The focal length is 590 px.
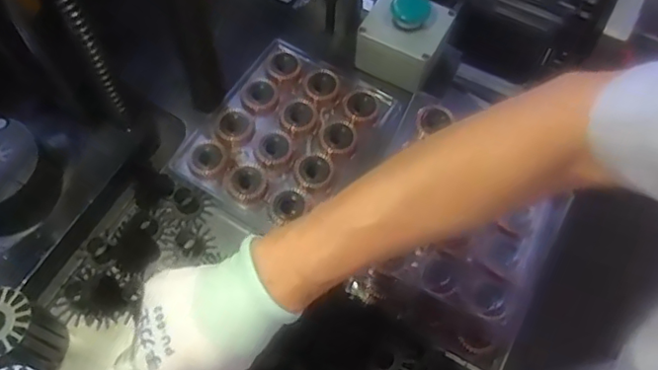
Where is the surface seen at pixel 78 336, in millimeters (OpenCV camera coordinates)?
(-215, 130, 496)

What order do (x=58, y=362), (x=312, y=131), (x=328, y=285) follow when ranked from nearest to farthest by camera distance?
1. (x=328, y=285)
2. (x=58, y=362)
3. (x=312, y=131)

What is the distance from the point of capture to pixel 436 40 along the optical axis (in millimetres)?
575

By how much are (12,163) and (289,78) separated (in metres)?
0.269

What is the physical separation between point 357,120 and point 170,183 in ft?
0.622

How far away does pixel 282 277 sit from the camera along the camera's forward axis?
0.371 metres

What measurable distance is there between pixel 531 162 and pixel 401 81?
283 millimetres

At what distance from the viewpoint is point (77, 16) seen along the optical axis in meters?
0.423

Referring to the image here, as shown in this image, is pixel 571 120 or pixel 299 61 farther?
pixel 299 61

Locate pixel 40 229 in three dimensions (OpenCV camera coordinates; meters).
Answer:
(-0.254, 0.039, 0.504)

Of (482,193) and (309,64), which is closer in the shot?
(482,193)

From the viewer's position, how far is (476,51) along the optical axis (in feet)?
3.032

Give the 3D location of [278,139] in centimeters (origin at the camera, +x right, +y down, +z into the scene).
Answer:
(-4.9, -4.4, 55.8)

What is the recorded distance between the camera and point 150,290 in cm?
40.4

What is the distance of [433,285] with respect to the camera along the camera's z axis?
517 millimetres

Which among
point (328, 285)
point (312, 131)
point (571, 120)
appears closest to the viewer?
point (571, 120)

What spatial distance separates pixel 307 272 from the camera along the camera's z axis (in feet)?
1.213

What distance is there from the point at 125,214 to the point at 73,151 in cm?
7.6

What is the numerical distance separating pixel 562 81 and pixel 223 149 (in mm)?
314

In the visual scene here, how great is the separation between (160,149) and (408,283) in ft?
0.906

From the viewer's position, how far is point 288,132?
560 millimetres

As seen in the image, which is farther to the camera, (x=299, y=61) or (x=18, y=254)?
(x=299, y=61)

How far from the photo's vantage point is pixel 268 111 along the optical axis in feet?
1.903
